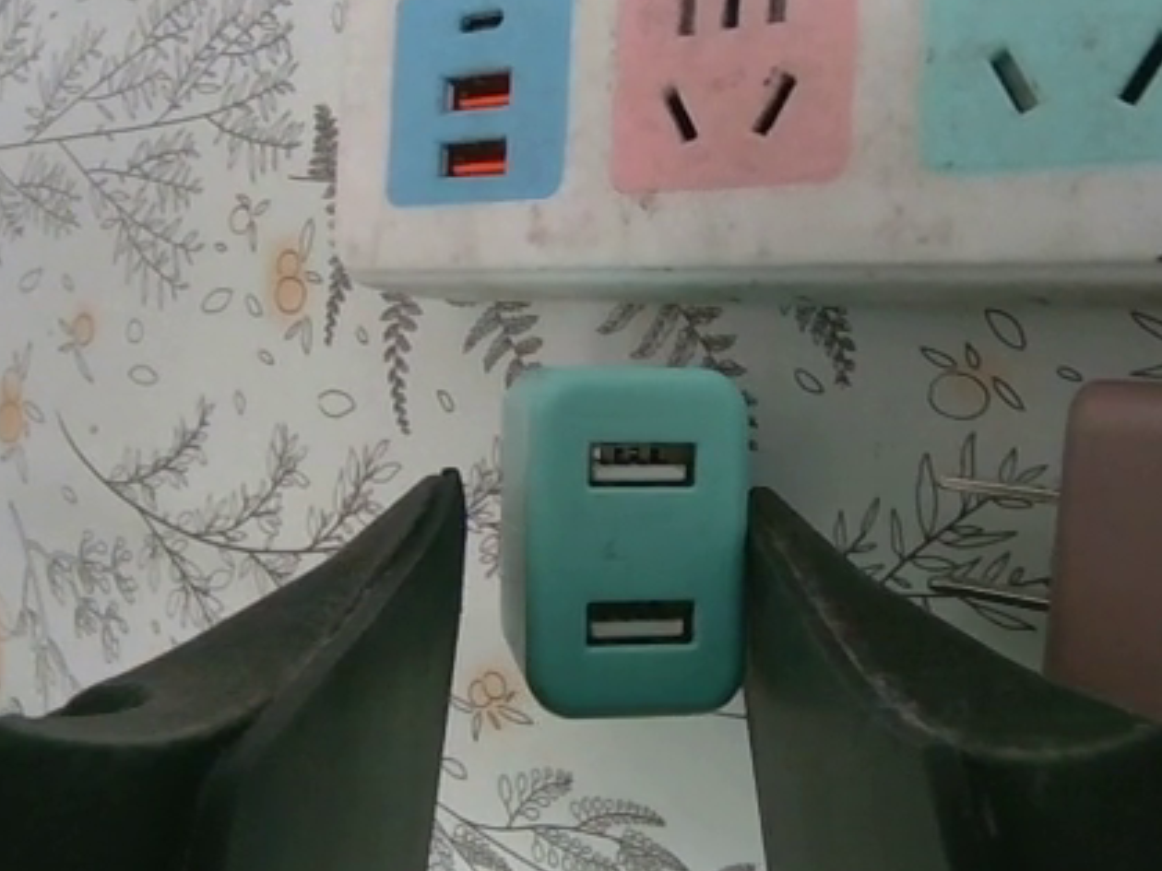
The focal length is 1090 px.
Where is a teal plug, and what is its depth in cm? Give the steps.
Location: (623, 457)
Edge pixels: (625, 369), (625, 714)
Size in pixels = 714 - 369 = 345 px
Real size: about 4.0 cm
Distance from the camera = focal length * real size / size in pixels = 1090 * 4.0 / 345 = 12.6 cm
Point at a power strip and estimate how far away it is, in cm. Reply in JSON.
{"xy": [900, 4], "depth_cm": 12.4}
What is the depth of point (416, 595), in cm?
11.4
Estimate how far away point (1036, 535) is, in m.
0.14
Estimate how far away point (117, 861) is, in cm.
5.2
